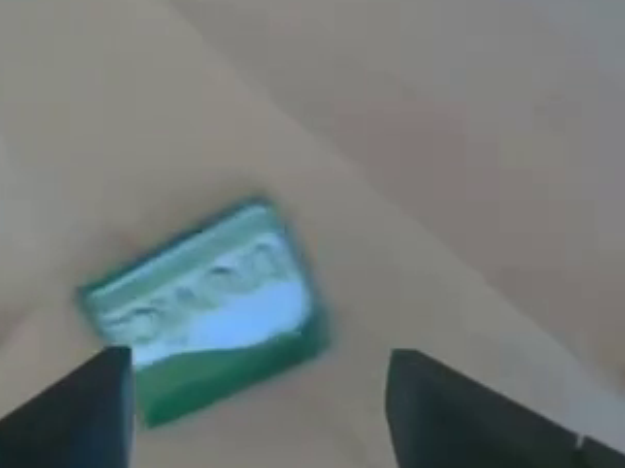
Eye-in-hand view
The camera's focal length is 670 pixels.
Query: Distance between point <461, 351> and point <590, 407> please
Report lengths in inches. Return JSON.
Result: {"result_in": 1.2}
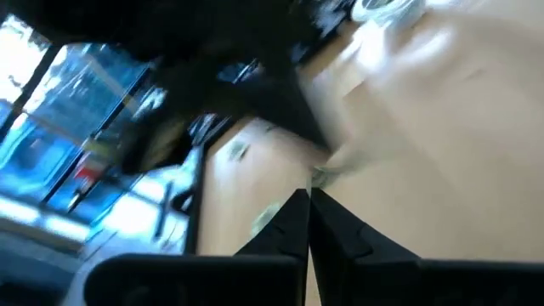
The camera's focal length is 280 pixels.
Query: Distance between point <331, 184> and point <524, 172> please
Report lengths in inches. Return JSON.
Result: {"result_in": 7.3}
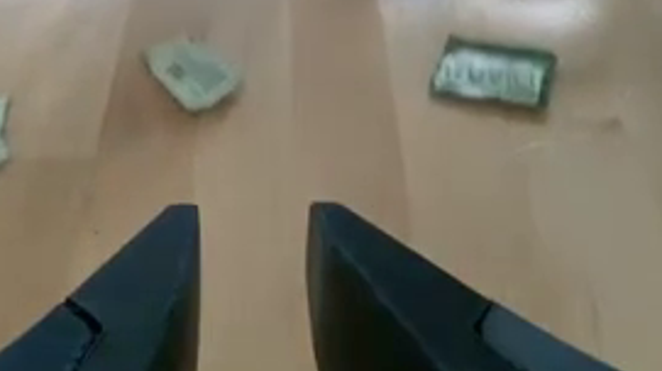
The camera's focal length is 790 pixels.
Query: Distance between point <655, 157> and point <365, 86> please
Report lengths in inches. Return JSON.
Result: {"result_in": 5.0}
